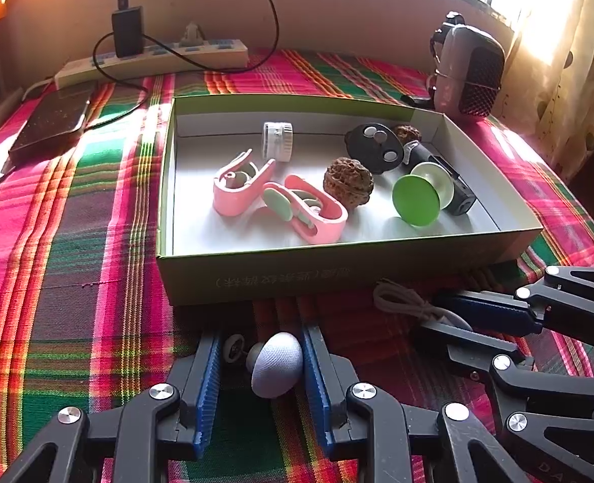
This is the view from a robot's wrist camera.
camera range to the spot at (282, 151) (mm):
194
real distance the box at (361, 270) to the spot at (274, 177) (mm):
91
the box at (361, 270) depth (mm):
139
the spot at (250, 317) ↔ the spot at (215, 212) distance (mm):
66
